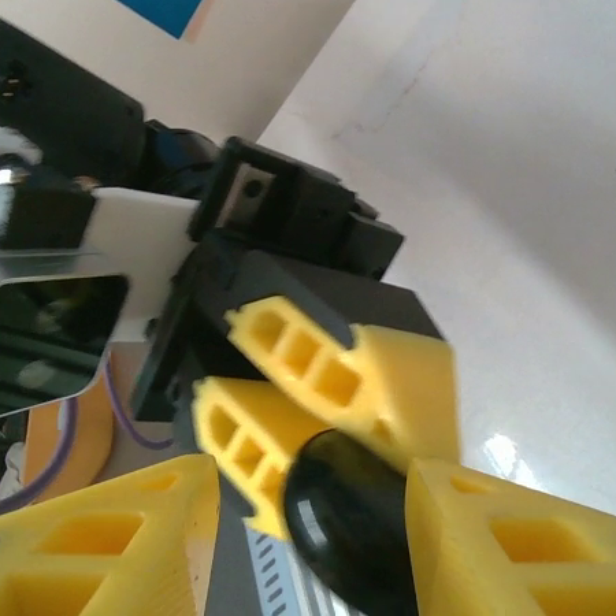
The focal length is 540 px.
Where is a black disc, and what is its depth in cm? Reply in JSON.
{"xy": [356, 541], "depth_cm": 8.6}
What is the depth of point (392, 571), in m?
0.084
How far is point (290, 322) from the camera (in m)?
0.133
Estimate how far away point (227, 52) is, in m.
0.665
